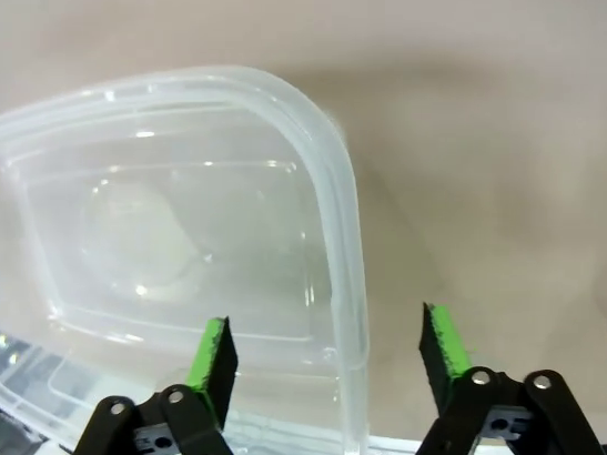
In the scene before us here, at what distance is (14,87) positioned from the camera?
23.2cm

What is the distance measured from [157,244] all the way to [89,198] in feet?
0.20

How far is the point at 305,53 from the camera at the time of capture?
0.17 m

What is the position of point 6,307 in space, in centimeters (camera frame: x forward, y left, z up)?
(35.0, 32.7, -8.6)

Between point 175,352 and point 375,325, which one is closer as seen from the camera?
point 375,325

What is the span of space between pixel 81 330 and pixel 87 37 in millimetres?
236

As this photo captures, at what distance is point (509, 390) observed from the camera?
9.3 centimetres

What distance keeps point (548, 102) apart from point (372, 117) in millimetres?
80

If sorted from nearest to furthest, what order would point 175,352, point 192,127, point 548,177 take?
point 548,177, point 192,127, point 175,352

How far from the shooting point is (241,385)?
26.7 cm

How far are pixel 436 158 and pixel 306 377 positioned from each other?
0.517 feet

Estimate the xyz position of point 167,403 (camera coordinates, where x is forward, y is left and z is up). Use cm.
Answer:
(9.8, 3.7, -4.7)

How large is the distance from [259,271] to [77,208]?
5.55 inches

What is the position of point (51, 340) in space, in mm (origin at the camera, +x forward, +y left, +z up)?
(334, 250, -110)

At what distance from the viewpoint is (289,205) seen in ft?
0.66

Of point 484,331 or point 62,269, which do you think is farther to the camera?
point 62,269

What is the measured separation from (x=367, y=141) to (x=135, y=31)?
140mm

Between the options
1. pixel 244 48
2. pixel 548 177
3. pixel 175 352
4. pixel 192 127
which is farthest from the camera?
pixel 175 352

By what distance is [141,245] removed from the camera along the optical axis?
9.52 inches

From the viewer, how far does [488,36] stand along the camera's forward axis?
0.14 meters

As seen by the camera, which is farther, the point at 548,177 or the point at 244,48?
the point at 244,48

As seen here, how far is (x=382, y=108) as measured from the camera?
0.17m

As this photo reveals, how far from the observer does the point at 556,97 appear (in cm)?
14.5
